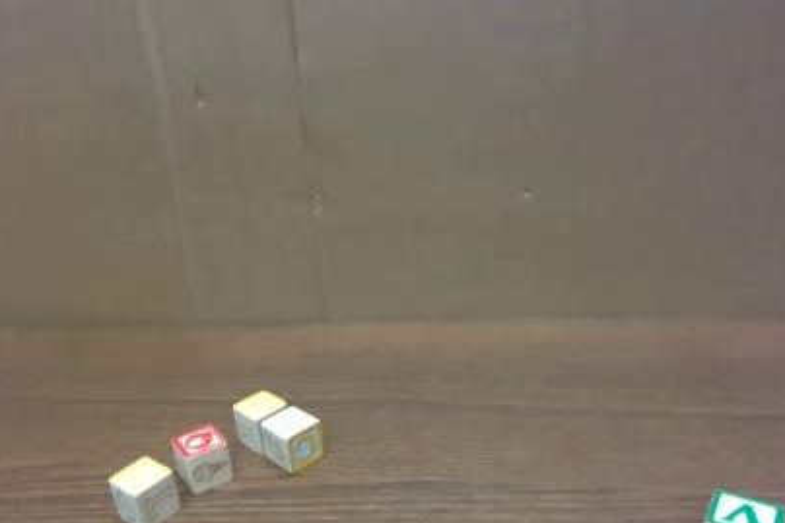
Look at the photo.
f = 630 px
Before I do anything, I need to know how wide the pale block at (x=201, y=448) is. Reply in plain English.
Answer: Close to 0.033m.
